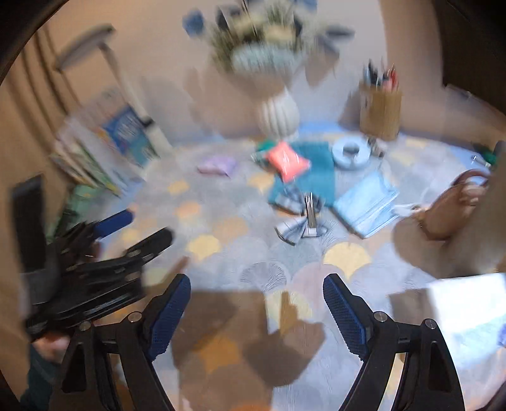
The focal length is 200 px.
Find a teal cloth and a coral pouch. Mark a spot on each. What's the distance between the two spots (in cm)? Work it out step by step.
Teal cloth: at (317, 173), depth: about 29.6 cm
Coral pouch: at (287, 162), depth: about 29.8 cm
Offset in the image plane: about 5.1 cm
Depth offset = 29.8 - 29.6 = 0.2 cm
Total distance = sqrt(offset in the image plane^2 + depth offset^2) = sqrt(5.1^2 + 0.2^2) = 5.1 cm
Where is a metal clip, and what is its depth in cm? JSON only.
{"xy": [300, 226], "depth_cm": 24.6}
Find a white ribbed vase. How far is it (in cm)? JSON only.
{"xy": [279, 114], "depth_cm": 33.2}
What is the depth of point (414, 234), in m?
0.191
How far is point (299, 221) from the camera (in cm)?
24.8
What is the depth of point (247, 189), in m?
0.326
